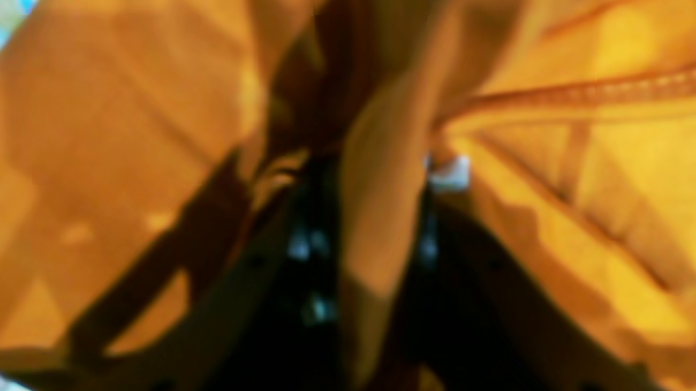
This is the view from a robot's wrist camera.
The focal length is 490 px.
Tell me which of the point at (x=35, y=63) and the point at (x=125, y=379) is more distant from the lens. The point at (x=35, y=63).
Tell me which of the point at (x=590, y=221) and the point at (x=256, y=258) is more distant from the lens. The point at (x=590, y=221).
What's the depth to the point at (x=210, y=99), in meters? 0.106 m.
Camera-to-point at (x=306, y=39) range, in meters? 0.107 m.
Measure how far the point at (x=210, y=99) and the point at (x=125, y=379) are from each other. Measure in meters. 0.063 m.
